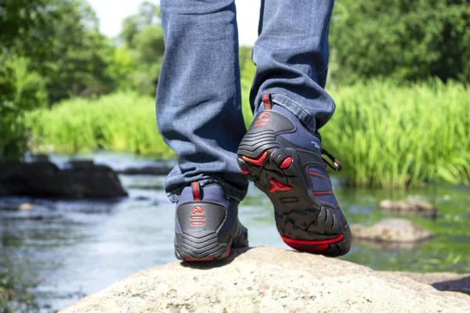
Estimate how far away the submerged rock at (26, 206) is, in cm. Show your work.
Edges: (18, 207), (33, 206)
Real size ~ 15.2 cm
Size in the image = sqrt((33 - 18)**2 + (207 - 206)**2) = 15 px
Focal length ~ 670 px
Distance from the camera = focal length * real size / size in the image = 670 * 15.2 / 15 = 678.9 cm
